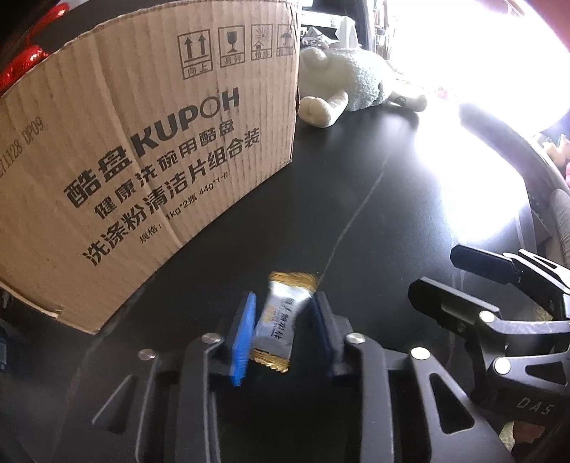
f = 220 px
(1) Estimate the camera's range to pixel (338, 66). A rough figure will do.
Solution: 228 mm.
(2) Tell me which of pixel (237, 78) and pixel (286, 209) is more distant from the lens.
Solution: Pixel (286, 209).
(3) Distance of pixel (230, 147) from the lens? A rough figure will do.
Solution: 127 mm.
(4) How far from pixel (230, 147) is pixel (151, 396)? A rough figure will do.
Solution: 136 mm.
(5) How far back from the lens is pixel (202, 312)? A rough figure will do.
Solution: 125 mm.
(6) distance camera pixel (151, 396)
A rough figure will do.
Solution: 48 mm.
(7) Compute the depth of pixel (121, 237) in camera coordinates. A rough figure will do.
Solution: 96 mm.
